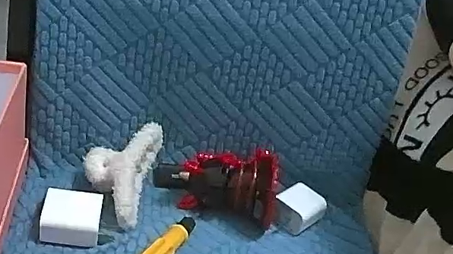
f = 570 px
Q: In a top-bottom mirrored copy of this photo, which side shows the white fluffy toy, left or right?
A: left B: right
A: A: left
Q: If I flick the white fluffy toy sideways toward whichever left-or-right border of the image is closest, does it go right or left?
A: right B: left
A: B: left
Q: Ranking the objects by how close they appear to the image's bottom edge, closest first, does the white cube near (69, 220) rank above the white fluffy toy?
A: no B: yes
A: B: yes
Q: If this photo were flipped vertically, which side would the white cube near (69, 220) be on, right or left?
A: left B: right
A: A: left
